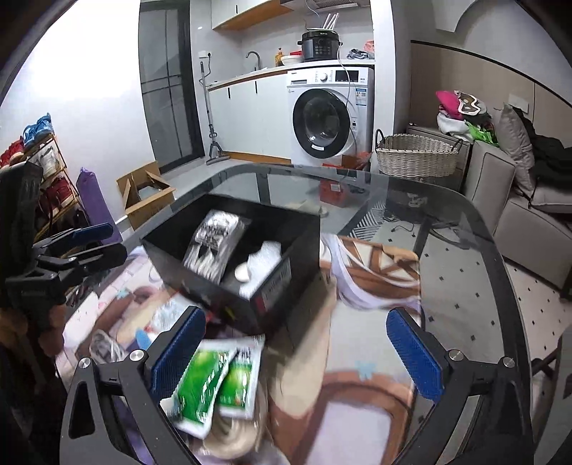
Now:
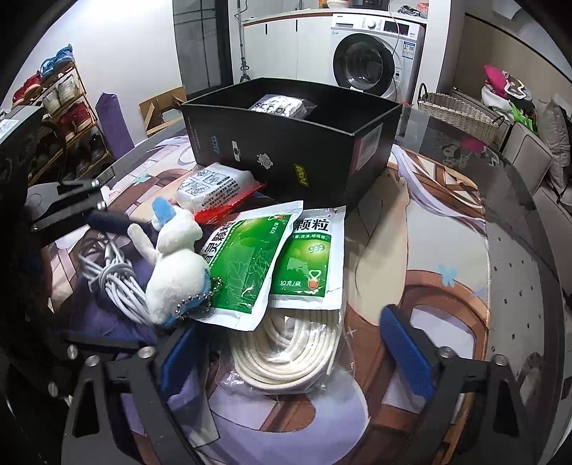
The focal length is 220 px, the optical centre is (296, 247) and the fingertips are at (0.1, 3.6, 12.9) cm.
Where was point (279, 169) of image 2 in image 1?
[217, 307]
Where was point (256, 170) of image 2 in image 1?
[203, 303]
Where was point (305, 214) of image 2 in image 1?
[237, 344]
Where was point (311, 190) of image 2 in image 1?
[242, 322]
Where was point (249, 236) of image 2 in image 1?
[202, 369]
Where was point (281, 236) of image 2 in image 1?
[219, 367]
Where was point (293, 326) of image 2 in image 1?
[231, 422]
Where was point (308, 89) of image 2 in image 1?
[242, 204]
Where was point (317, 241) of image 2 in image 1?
[243, 368]
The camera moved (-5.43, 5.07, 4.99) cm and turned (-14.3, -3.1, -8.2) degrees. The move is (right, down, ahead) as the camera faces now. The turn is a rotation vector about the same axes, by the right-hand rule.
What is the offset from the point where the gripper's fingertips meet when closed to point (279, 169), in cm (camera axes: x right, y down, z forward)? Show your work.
In image 1: (217, 307)
Lens distortion: too large to triangulate
Estimated depth ≈ 14.9 cm
Right of the camera ≈ -1.2 cm
Down from the camera ≈ -5.5 cm
From the fingertips = (right, down, depth) - fingertips = (-1.2, -5.5, 14.9) - (0.1, 3.6, 12.9) = (-1.3, -9.1, 2.0) cm
Would closing now pinch that exact spot? no
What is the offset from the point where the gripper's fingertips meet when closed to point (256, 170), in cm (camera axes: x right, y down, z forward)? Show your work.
In image 1: (203, 303)
Lens distortion: too large to triangulate
Estimated depth ≈ 16.3 cm
Right of the camera ≈ -3.1 cm
Down from the camera ≈ -6.1 cm
From the fingertips = (right, down, depth) - fingertips = (-3.1, -6.1, 16.3) - (0.1, 3.6, 12.9) = (-3.2, -9.7, 3.4) cm
Would closing now pinch that exact spot? no
